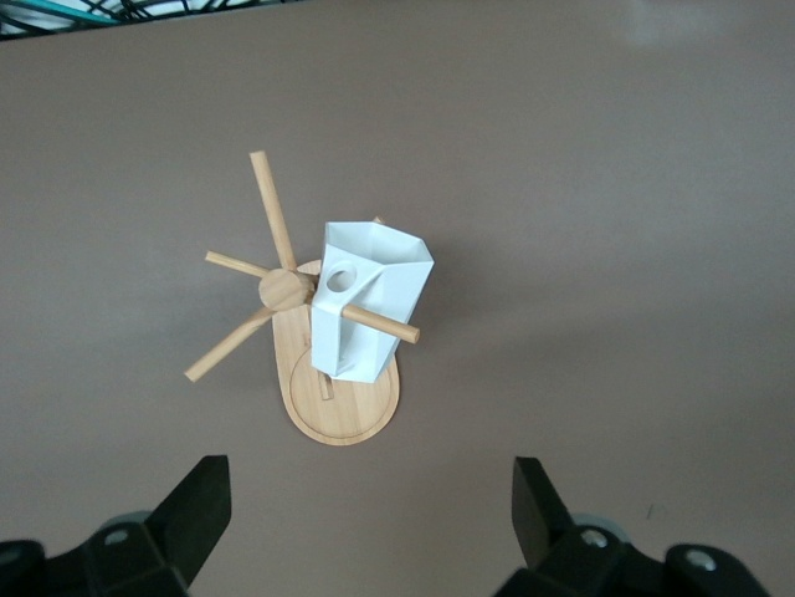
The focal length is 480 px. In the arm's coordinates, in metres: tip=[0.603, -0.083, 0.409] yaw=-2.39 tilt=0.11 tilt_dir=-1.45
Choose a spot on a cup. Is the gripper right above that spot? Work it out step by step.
Cup: at (367, 306)
Where the gripper would land: (371, 384)
Error right in the image ~ -0.001 m
Error up in the image ~ 0.062 m
Image right, in the arm's axes = (cos(yaw), sin(yaw)) = (cos(-2.39), sin(-2.39)) = (-0.731, -0.683)
Image up, in the arm's axes = (-sin(yaw), cos(yaw)) = (0.683, -0.731)
Move = error right * image right + error up * image up = -0.001 * (-0.731, -0.683) + 0.062 * (0.683, -0.731) = (0.043, -0.045) m
Target = tip + move = (0.603, -0.083) + (0.043, -0.045) = (0.646, -0.128) m
Distance to move = sqrt(0.043**2 + (-0.045)**2) = 0.062 m
Lined up (within 0.02 m)? 0.062 >= 0.02, so no
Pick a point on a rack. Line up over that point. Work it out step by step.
Rack: at (340, 411)
Where the gripper would land: (371, 384)
Error right in the image ~ -0.037 m
Error up in the image ~ -0.063 m
Image right, in the arm's axes = (cos(yaw), sin(yaw)) = (cos(-2.39), sin(-2.39)) = (-0.731, -0.683)
Image up, in the arm's axes = (-sin(yaw), cos(yaw)) = (0.683, -0.731)
Move = error right * image right + error up * image up = -0.037 * (-0.731, -0.683) + (-0.063) * (0.683, -0.731) = (-0.016, 0.071) m
Target = tip + move = (0.603, -0.083) + (-0.016, 0.071) = (0.587, -0.012) m
Distance to move = sqrt((-0.016)**2 + 0.071**2) = 0.073 m
Lined up already (within 0.02 m)? 0.073 >= 0.02, so no
